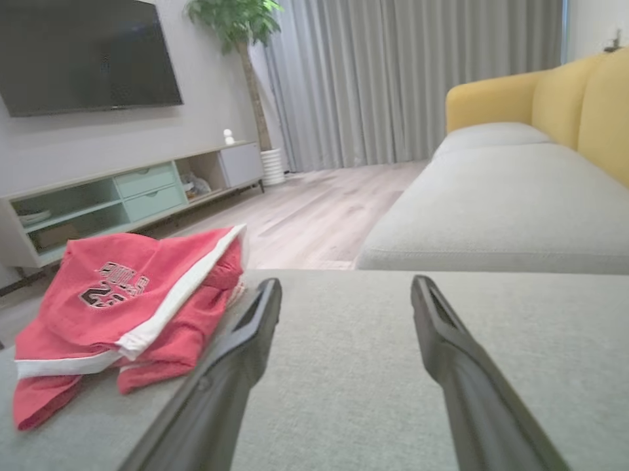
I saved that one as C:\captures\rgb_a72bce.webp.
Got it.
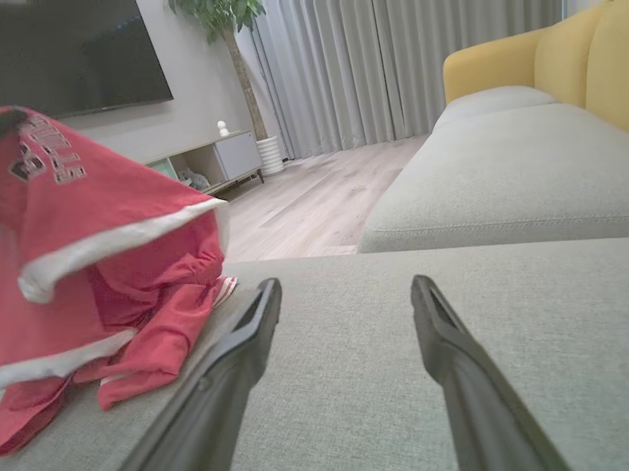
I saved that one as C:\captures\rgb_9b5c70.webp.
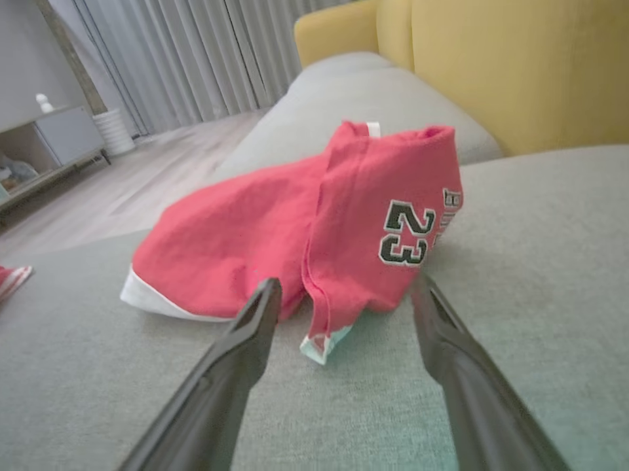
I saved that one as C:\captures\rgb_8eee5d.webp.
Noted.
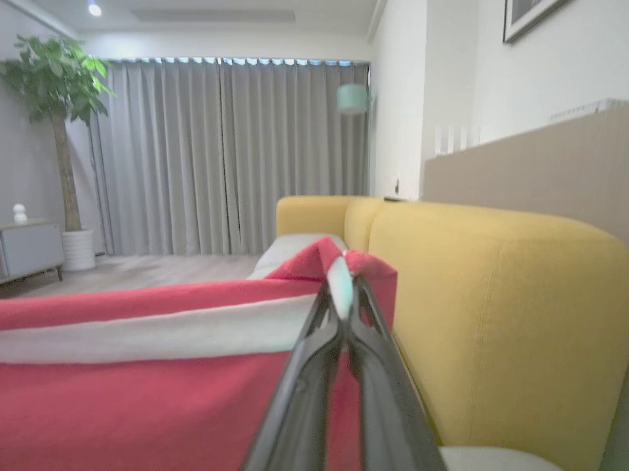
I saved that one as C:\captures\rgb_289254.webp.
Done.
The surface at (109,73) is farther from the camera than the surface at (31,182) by 65.9 centimeters.
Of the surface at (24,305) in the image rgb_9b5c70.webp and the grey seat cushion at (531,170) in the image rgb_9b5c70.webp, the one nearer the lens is the surface at (24,305) in the image rgb_9b5c70.webp.
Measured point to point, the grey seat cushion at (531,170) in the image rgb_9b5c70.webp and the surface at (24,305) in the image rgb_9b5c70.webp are 69.7 centimeters apart.
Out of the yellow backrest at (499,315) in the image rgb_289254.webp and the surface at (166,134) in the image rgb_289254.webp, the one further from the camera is the surface at (166,134) in the image rgb_289254.webp.
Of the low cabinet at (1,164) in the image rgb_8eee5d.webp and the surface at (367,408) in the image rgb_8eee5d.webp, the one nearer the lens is the surface at (367,408) in the image rgb_8eee5d.webp.
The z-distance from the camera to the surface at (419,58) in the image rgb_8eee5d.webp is 123.7 centimeters.
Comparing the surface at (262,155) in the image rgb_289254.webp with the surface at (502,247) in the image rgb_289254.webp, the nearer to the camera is the surface at (502,247) in the image rgb_289254.webp.
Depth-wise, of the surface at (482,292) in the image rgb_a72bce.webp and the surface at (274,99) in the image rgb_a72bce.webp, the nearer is the surface at (482,292) in the image rgb_a72bce.webp.
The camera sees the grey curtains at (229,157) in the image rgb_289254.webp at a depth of 354.7 centimeters.
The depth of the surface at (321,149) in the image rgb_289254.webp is 352.4 centimeters.
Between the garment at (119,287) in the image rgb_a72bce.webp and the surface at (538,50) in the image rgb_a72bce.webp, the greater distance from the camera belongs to the surface at (538,50) in the image rgb_a72bce.webp.
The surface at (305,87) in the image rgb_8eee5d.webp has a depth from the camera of 125.9 centimeters.
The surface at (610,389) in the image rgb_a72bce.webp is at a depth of 18.7 centimeters.
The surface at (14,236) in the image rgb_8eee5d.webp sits 182.2 centimeters from the camera.
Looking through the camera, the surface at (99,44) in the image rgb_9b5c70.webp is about 218.1 centimeters away.
